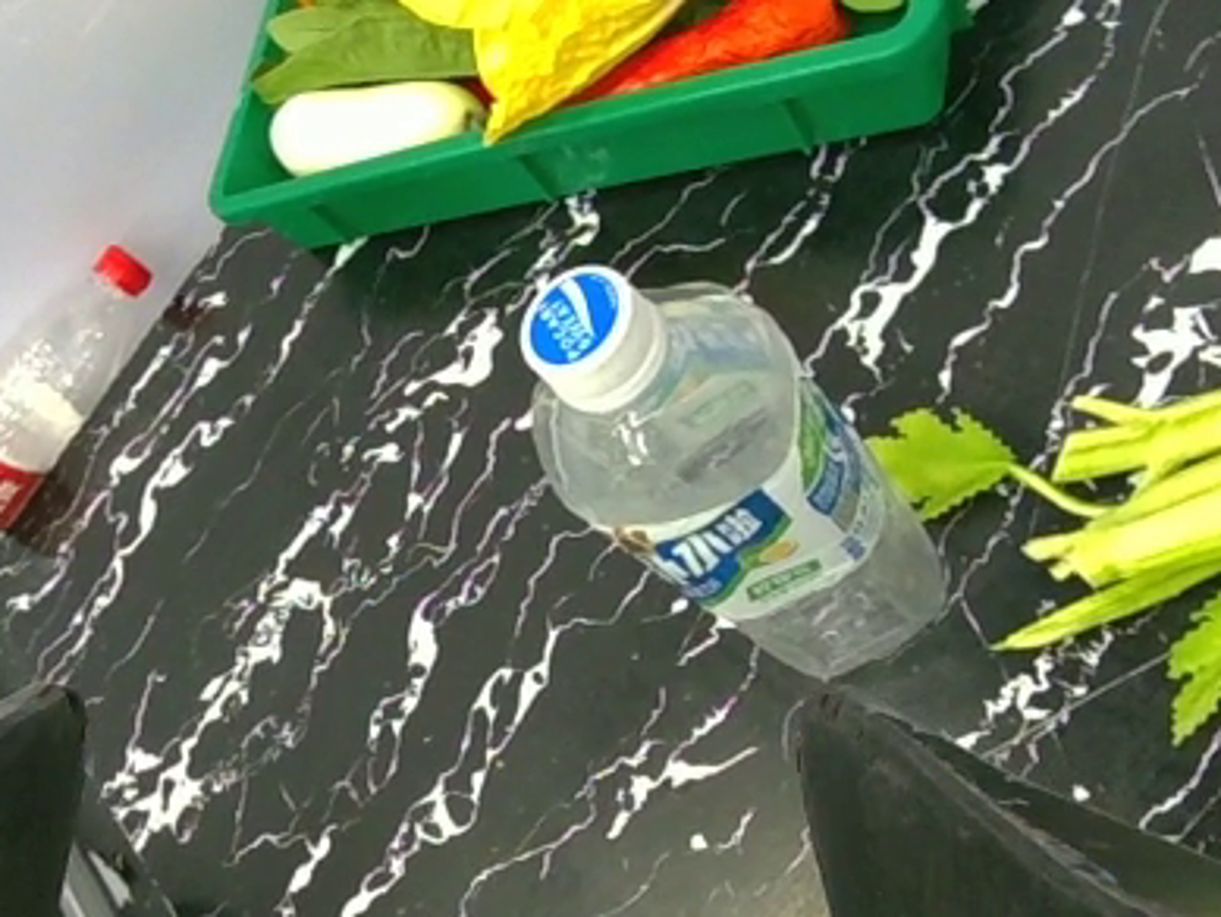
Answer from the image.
quick one: does the bottle at <688, 438> move right or left to get to the red cap at <117, 265>?
A. right
B. left

B. left

Is the bottle at <688, 438> narrower than 10 centimetres or not?
A. No
B. Yes

B. Yes

to bring the red cap at <117, 265> to the bottle at <688, 438>, closer to camera or farther from camera?
A. closer
B. farther

A. closer

Image-space vertical direction of the bottle at <688, 438> relative to the red cap at <117, 265>: up or down?
A. up
B. down

B. down

